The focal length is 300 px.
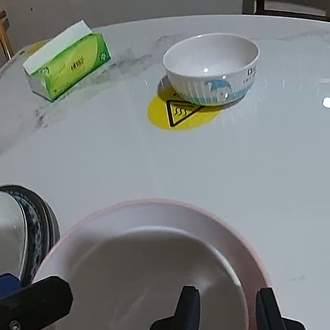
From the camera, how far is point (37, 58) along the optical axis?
45.2cm

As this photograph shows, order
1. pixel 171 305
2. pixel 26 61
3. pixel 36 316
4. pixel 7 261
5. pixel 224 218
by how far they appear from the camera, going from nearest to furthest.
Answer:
pixel 36 316 → pixel 171 305 → pixel 224 218 → pixel 7 261 → pixel 26 61

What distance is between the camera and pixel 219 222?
0.161m

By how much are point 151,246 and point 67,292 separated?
0.066 metres

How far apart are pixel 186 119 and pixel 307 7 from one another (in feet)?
3.165

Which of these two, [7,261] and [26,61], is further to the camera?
[26,61]

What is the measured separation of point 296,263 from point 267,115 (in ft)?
0.604

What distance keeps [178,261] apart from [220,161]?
154mm

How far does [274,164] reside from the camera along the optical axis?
0.927 feet

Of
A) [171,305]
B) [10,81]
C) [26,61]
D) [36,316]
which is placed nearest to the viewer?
[36,316]

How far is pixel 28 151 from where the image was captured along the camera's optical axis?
40.3 centimetres

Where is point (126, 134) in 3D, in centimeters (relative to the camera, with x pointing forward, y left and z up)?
(36.5, 4.9, 3.8)

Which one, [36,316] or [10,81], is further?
[10,81]

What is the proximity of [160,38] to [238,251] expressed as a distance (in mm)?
488

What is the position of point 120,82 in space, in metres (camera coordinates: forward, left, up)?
(0.454, 0.073, 0.130)

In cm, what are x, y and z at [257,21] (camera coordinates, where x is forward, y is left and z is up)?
(52.1, -16.6, 29.1)

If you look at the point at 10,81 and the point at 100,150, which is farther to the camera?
the point at 10,81

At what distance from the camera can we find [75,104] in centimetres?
44.6

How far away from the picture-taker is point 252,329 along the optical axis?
0.124 m

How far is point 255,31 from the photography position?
19.35 inches

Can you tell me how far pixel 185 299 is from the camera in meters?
0.102

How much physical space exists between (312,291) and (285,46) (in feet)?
1.304

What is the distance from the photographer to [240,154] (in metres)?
0.301
